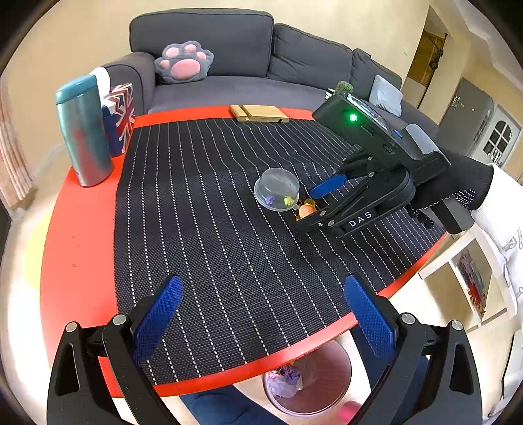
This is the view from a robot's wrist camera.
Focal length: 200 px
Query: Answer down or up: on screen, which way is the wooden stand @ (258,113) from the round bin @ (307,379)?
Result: up
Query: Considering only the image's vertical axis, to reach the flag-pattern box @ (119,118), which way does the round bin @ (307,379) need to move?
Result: up
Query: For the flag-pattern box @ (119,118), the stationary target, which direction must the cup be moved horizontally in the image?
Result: left
